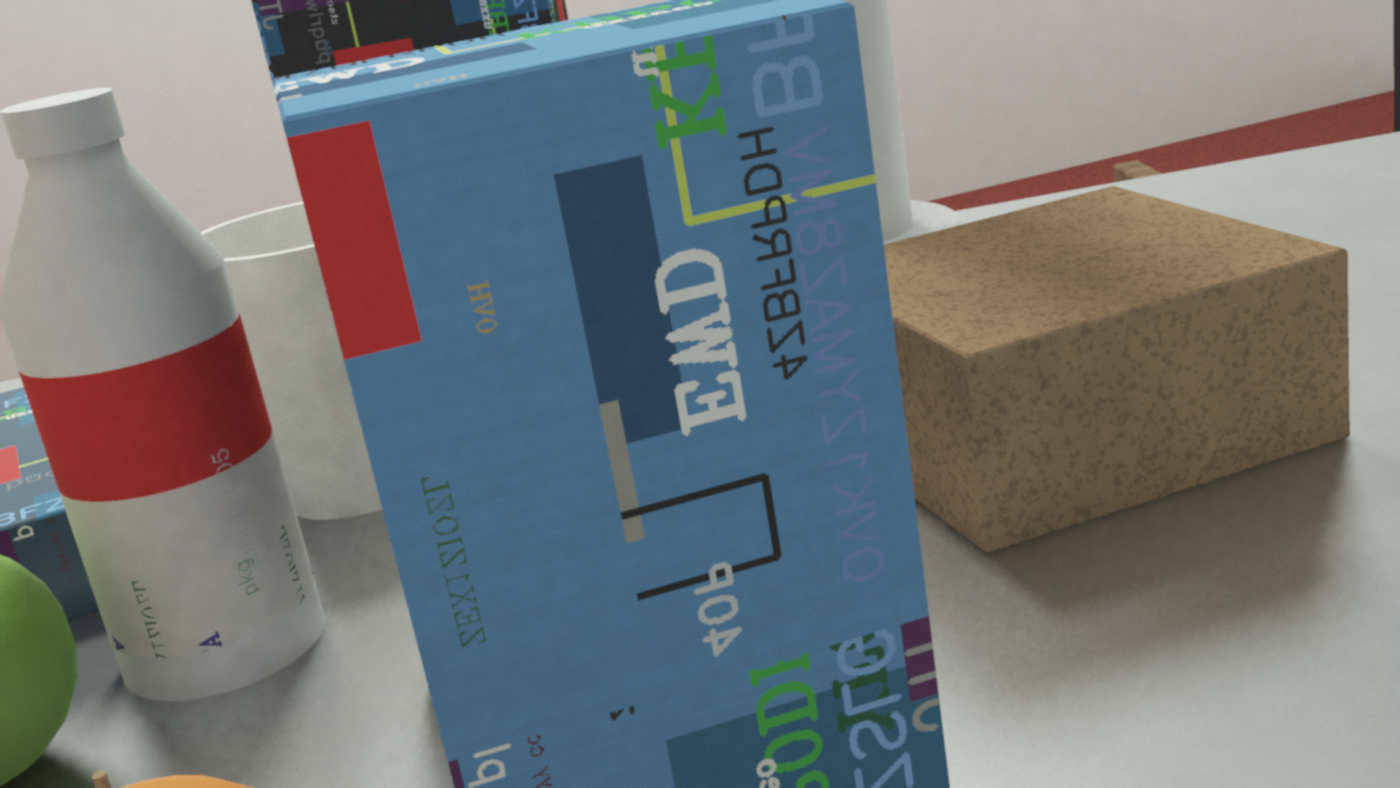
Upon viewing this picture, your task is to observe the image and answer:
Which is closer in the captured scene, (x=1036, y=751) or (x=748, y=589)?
(x=748, y=589)

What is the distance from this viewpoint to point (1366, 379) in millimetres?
533

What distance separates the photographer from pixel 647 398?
280mm

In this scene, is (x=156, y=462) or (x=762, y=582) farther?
(x=156, y=462)

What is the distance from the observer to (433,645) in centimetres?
28.2

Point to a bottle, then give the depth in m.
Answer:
[151,414], 0.423 m

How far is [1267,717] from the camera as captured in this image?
35.9 centimetres

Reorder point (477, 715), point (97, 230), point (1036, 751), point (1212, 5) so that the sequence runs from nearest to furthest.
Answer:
1. point (477, 715)
2. point (1036, 751)
3. point (97, 230)
4. point (1212, 5)

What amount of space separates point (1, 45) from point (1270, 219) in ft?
11.06

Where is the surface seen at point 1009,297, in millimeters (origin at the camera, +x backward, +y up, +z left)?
(-477, 31, -98)

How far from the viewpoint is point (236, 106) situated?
142.69 inches

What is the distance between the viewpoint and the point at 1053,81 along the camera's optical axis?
4.23m

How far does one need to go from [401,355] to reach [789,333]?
72 millimetres

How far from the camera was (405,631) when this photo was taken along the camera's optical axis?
471mm

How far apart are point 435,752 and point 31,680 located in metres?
0.11

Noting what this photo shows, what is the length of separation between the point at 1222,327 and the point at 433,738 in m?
0.26

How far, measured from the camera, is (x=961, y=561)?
456 mm

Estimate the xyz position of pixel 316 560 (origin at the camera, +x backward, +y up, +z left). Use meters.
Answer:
(-0.533, -0.059, 0.136)
